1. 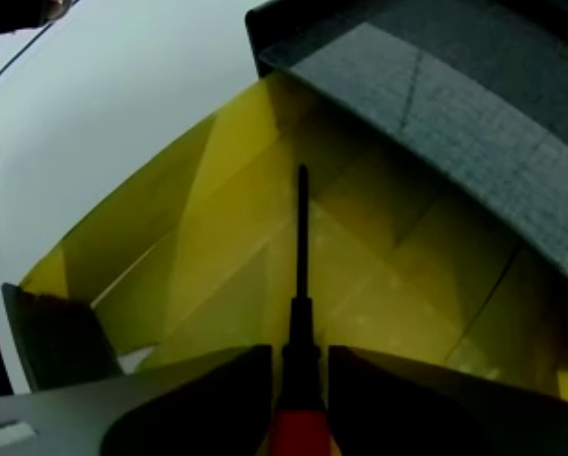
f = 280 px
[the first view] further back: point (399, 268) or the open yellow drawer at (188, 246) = the open yellow drawer at (188, 246)
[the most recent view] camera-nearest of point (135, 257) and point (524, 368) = point (524, 368)
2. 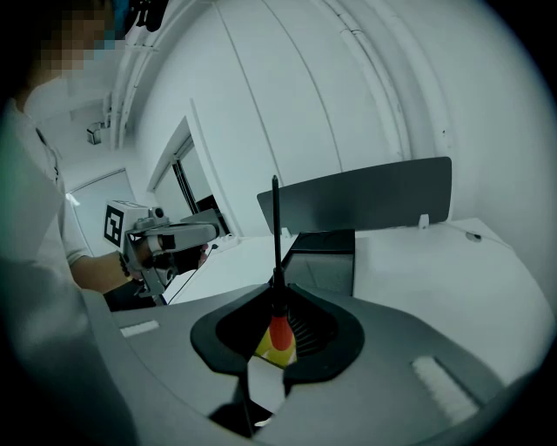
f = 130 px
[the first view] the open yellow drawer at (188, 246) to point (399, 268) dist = 10.6 centimeters
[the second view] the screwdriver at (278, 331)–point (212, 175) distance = 99.1 centimeters
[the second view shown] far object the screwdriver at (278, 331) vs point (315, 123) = point (315, 123)
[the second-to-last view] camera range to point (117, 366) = 12.4 centimeters
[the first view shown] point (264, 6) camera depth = 9.6 centimeters
